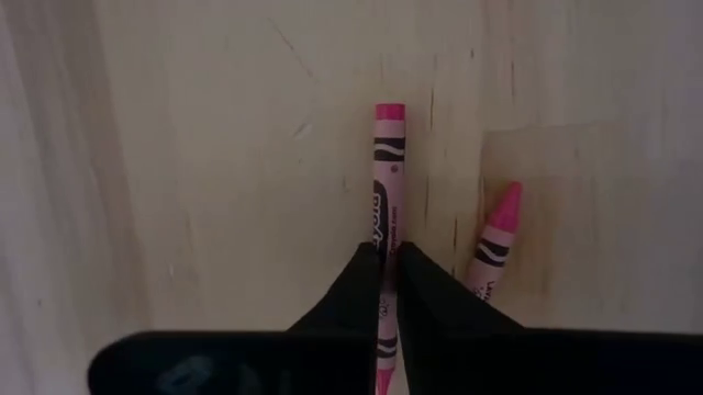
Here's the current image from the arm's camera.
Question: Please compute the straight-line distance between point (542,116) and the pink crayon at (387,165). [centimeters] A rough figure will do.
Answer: 4 cm

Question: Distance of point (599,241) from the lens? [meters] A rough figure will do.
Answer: 0.10 m

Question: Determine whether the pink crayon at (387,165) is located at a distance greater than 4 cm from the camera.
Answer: yes

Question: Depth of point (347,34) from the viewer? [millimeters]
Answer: 92 mm

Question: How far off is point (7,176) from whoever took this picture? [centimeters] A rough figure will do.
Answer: 11 cm

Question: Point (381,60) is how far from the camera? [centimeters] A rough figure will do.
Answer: 9 cm

